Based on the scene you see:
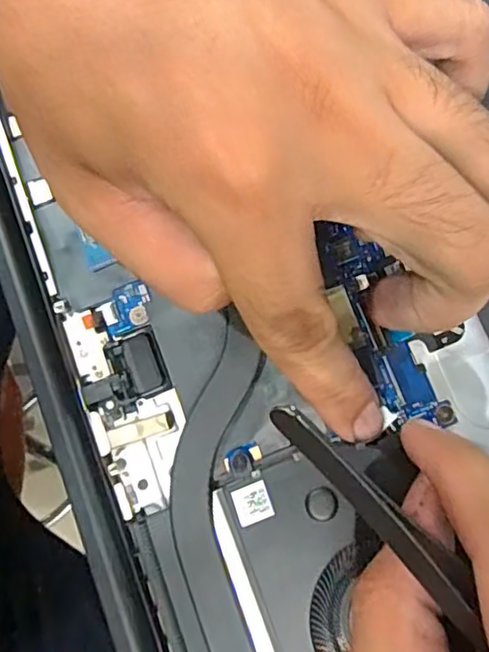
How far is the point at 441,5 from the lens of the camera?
0.411 ft

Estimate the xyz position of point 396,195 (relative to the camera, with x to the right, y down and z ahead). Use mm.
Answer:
(31, -27, 114)

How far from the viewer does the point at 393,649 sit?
13.6cm

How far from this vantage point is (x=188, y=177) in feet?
0.355

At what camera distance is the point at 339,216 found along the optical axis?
126 millimetres

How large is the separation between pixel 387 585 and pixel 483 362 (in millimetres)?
70

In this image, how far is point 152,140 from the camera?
108mm

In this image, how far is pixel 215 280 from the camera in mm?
142

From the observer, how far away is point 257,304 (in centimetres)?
13.0

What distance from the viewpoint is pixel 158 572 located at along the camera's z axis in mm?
189

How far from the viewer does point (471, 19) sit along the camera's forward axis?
0.126m

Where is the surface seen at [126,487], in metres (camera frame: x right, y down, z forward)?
(-0.033, 0.044, 0.191)

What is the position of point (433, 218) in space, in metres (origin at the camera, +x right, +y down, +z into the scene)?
(0.038, -0.023, 0.114)
